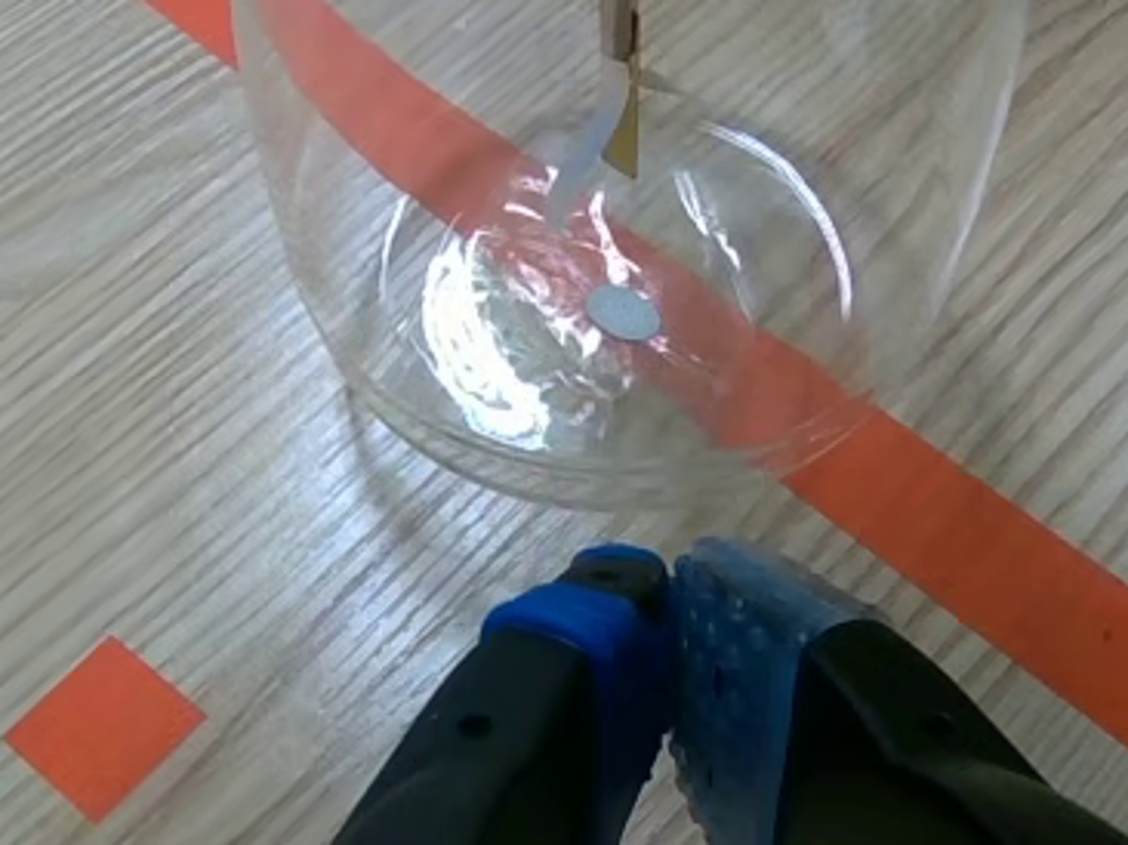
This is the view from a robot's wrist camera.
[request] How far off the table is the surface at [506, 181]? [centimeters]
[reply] 0.0
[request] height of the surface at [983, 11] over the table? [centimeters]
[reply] 0.0
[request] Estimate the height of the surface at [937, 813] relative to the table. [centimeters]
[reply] 7.3
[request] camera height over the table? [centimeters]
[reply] 15.5
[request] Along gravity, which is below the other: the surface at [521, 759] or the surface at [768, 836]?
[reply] surface at [768, 836]
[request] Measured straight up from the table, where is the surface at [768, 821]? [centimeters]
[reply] 4.8
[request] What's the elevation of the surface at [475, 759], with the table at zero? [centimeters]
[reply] 7.0
